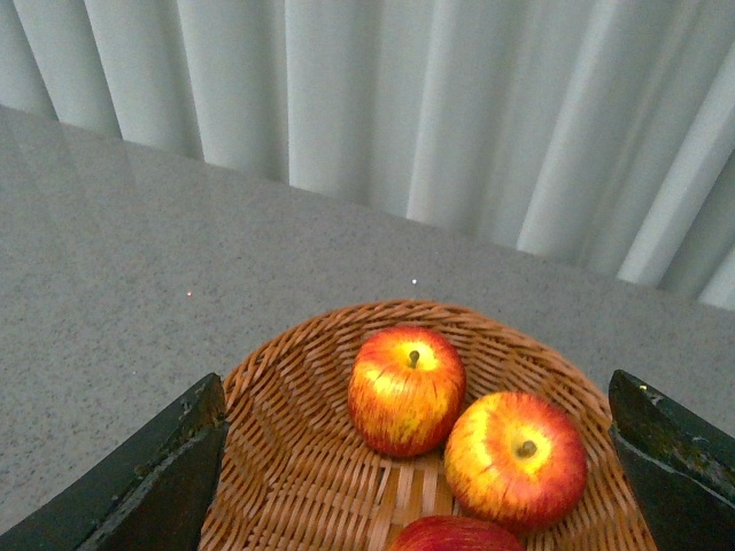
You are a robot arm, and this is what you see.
Is pixel (391, 132) or is pixel (600, 144) the farther one from the camera? Answer in a sentence.
Answer: Comparing pixel (600, 144) and pixel (391, 132), the more distant object is pixel (391, 132).
Which lies at a shorter distance from the camera: pixel (458, 292) or pixel (291, 126)? Answer in a sentence.
Answer: For pixel (458, 292) versus pixel (291, 126), closer to the camera is pixel (458, 292).
Tell me the distance from the camera to pixel (388, 119). Answer in a sentence.
Answer: The depth at pixel (388, 119) is 21.0 inches.
